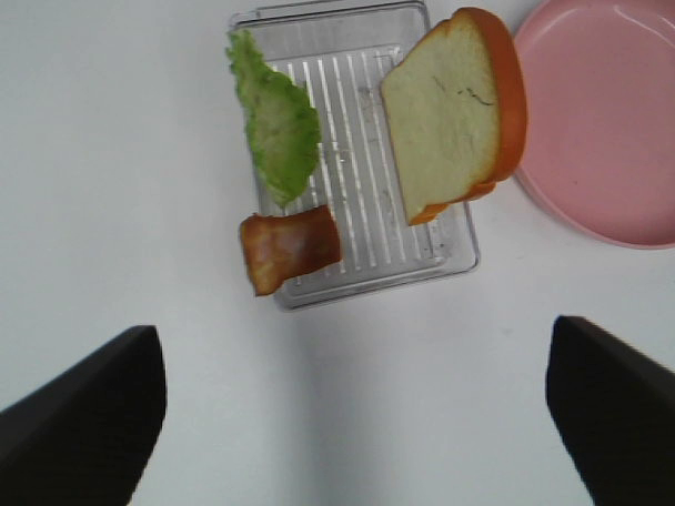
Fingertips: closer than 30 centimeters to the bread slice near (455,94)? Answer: yes
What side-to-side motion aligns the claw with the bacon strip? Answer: 3.8 centimeters to the left
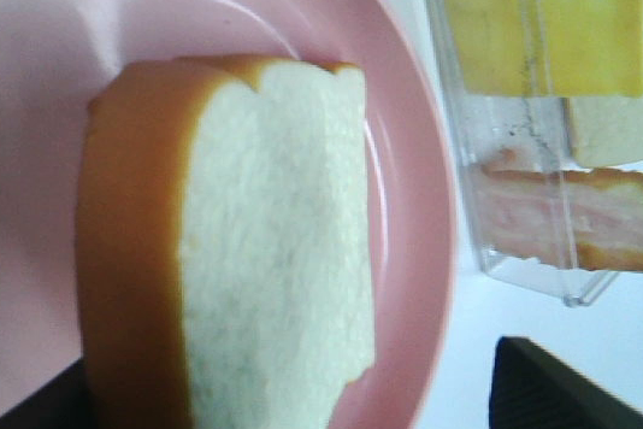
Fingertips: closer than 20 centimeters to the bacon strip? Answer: yes
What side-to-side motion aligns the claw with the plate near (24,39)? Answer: 7.0 centimeters to the left
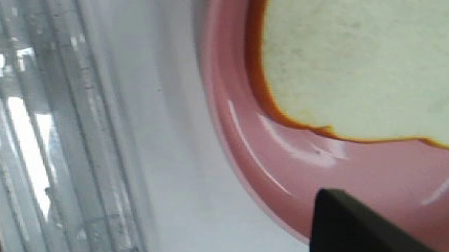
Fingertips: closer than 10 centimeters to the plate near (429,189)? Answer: no
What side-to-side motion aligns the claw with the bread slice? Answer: 10.7 centimeters to the right
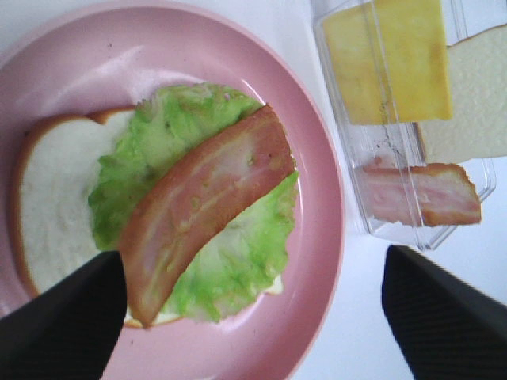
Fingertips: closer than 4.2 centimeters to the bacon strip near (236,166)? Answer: no
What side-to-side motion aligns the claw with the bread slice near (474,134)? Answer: 18.8 centimeters to the right
